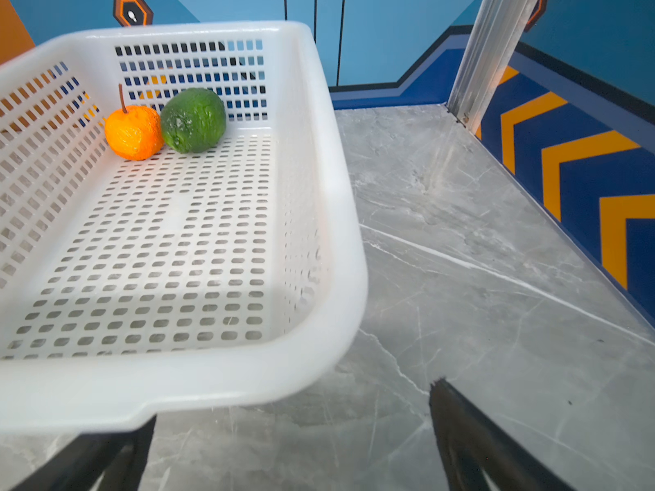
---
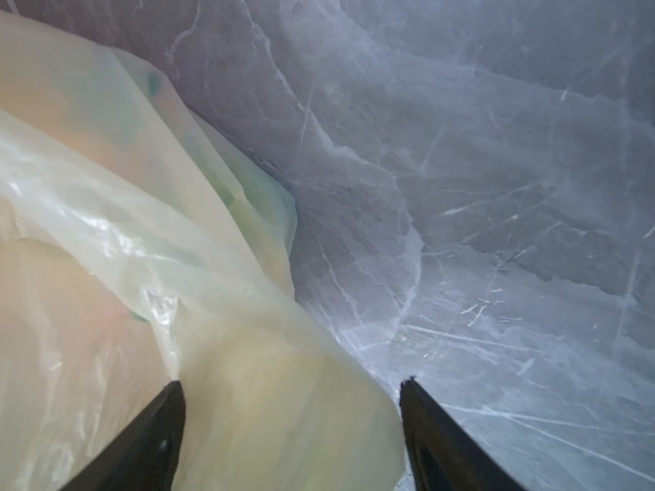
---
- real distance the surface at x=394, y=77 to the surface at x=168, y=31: 13.6 cm
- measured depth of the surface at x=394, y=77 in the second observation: 14.7 cm
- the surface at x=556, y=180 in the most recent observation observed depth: 14.9 cm
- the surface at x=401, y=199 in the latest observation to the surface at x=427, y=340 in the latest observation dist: 7.5 cm
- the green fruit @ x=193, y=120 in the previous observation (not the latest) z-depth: 26.9 cm
